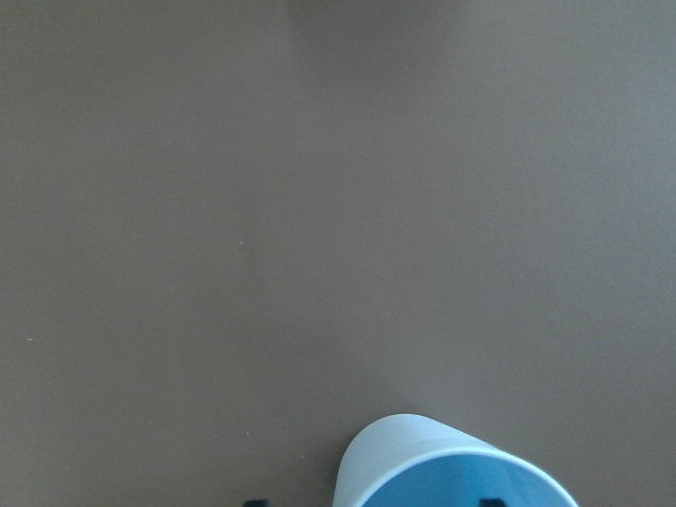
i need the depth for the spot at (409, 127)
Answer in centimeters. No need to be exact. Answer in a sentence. From the viewpoint of this photo, the spot at (409, 127) is 22cm away.
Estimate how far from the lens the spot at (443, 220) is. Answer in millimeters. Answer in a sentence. The camera sees the spot at (443, 220) at a depth of 222mm.
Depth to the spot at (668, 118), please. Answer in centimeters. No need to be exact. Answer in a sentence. Along the camera's viewing axis, the spot at (668, 118) is 23cm out.
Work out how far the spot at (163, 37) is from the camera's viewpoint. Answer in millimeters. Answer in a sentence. The spot at (163, 37) has a depth from the camera of 219mm.
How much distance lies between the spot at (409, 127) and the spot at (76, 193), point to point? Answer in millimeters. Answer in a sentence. Going straight from the spot at (409, 127) to the spot at (76, 193) covers 149mm.
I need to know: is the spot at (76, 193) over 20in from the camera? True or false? false
